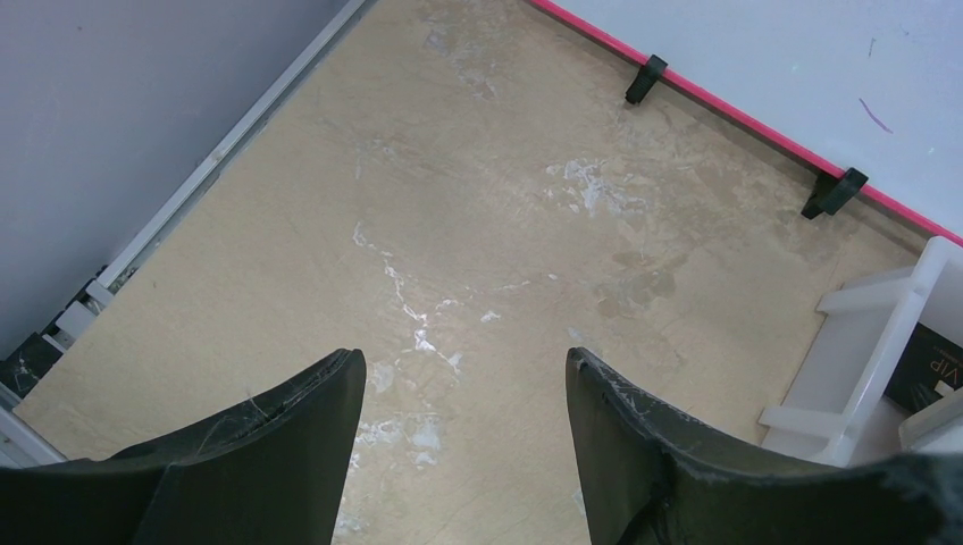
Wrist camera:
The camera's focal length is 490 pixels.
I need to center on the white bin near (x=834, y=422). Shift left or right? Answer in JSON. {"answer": "right"}
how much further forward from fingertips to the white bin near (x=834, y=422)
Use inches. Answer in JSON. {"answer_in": 1.4}
